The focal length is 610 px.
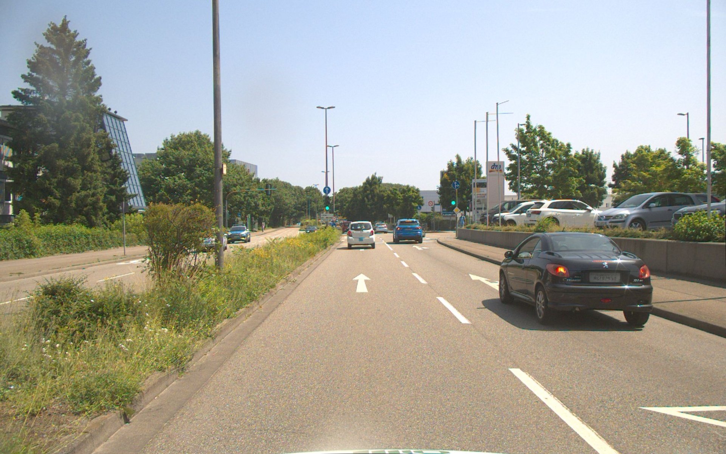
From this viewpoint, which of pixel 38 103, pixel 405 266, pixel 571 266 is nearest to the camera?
pixel 571 266

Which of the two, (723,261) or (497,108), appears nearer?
(723,261)

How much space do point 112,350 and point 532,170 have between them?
50.0m

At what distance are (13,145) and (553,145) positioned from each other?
44.5 m

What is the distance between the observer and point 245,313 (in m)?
9.72

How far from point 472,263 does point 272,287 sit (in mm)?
11360

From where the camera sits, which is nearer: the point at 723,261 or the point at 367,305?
the point at 367,305

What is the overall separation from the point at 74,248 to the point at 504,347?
3370 cm

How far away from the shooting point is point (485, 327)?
911 cm

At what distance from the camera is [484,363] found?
6744 mm

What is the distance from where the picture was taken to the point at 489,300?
40.0ft

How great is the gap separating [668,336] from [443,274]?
993cm

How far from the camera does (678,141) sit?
38.3 meters

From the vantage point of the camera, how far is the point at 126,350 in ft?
17.1

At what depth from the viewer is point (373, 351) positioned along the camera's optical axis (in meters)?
7.36

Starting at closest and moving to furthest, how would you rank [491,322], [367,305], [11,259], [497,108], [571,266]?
[571,266], [491,322], [367,305], [11,259], [497,108]

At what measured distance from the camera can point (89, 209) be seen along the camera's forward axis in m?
48.6

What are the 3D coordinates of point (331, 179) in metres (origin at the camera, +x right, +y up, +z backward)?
(-3.02, 3.30, -48.77)

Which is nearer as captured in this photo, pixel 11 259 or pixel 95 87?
pixel 11 259

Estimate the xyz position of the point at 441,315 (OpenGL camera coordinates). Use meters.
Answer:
(1.22, -1.48, -10.30)

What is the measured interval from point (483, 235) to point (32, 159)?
35.0 metres

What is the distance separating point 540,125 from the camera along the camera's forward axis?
53.1m

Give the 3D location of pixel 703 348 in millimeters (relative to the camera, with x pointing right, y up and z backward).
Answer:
(4177, -1491, -7631)
